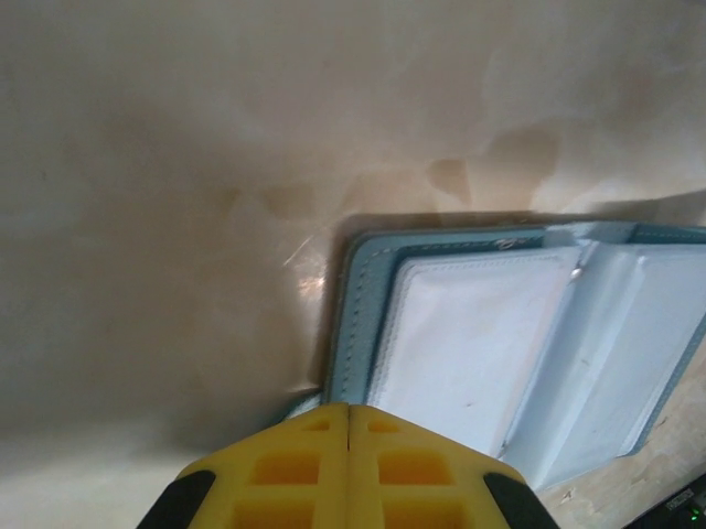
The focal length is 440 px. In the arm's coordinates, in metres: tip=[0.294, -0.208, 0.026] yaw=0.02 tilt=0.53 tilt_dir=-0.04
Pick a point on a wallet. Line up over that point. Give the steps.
Wallet: pixel (535, 344)
Where the gripper would land: (328, 397)
Error right in the picture ≈ 0.066 m
Error up in the picture ≈ -0.006 m (measured parallel to the ground, though from here the point appears above the landing spot)
Picture right, in the arm's axes = (cos(yaw), sin(yaw)) = (cos(0.02), sin(0.02)) = (1.000, 0.020)
Picture up, in the arm's axes = (-sin(yaw), cos(yaw)) = (-0.020, 1.000)
Move = error right × picture right + error up × picture up = 0.066 × (1.000, 0.020) + (-0.006) × (-0.020, 1.000) = (0.066, -0.005) m
New position = tip + move = (0.294, -0.208) + (0.066, -0.005) = (0.360, -0.213) m
Length of the move = √(0.066² + (-0.005)²) = 0.066 m
Lined up to begin with (within 0.02 m)? 0.066 ≥ 0.02, so no
